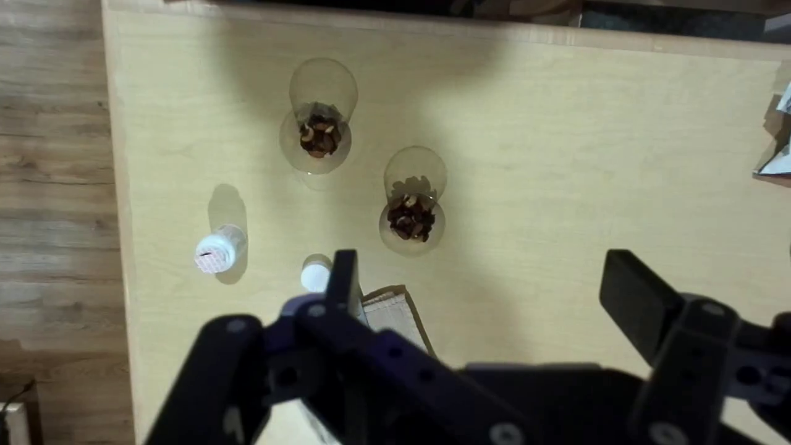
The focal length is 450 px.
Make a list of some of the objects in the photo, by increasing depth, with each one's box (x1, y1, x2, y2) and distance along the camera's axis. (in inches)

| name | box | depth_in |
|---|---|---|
| white bottle cap | [195, 234, 236, 274] | 22.5 |
| white bottle | [195, 224, 247, 274] | 22.6 |
| dried nut mix | [300, 114, 341, 158] | 23.9 |
| dried nut mix | [387, 194, 436, 242] | 24.5 |
| white bottle cap | [300, 261, 330, 292] | 25.4 |

